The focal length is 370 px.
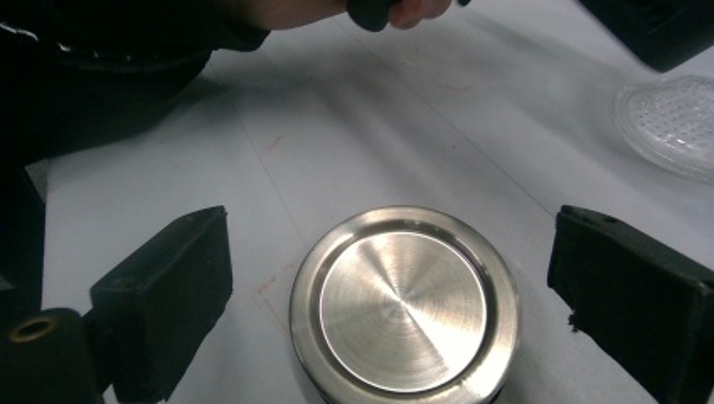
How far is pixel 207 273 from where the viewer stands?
7.7 cm

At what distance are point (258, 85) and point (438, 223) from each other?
0.502 ft

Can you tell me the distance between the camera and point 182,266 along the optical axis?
68 mm

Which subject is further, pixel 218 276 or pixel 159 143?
pixel 159 143

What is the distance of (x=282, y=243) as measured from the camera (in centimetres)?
15.5

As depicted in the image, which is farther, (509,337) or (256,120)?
(256,120)

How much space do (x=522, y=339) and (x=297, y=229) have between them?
95 millimetres

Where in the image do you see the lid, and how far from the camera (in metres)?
[403,302], 0.115 metres

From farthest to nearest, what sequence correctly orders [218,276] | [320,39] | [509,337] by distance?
[320,39], [509,337], [218,276]

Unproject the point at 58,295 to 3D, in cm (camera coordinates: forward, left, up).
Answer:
(15.2, 12.5, -3.9)

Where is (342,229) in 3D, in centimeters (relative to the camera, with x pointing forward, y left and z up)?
(13.2, 0.5, -1.0)

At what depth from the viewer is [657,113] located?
172 millimetres

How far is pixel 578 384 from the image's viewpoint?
111 mm

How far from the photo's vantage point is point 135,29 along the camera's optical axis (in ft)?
0.544

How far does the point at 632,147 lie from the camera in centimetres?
16.2

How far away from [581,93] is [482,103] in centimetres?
5.1

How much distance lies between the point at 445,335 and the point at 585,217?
2.01 inches

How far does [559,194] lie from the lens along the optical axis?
152mm
